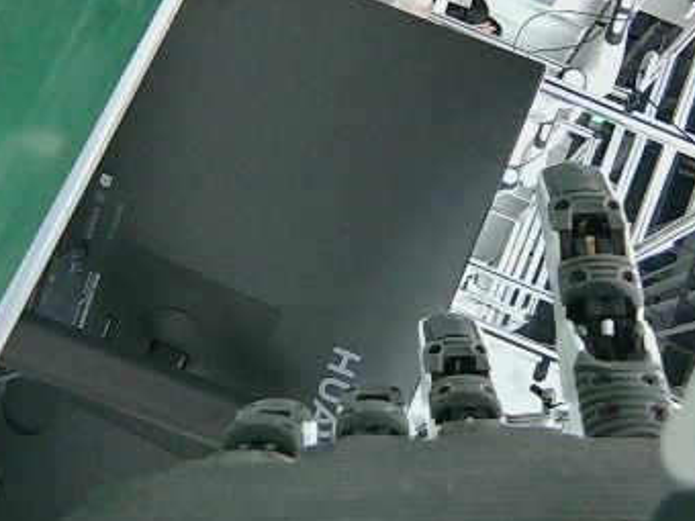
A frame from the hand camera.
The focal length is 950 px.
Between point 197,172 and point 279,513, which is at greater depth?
point 197,172
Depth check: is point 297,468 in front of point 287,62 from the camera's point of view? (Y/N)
Y
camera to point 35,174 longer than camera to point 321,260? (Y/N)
N
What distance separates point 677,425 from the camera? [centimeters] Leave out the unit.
7.8
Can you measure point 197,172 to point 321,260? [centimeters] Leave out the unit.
10.2
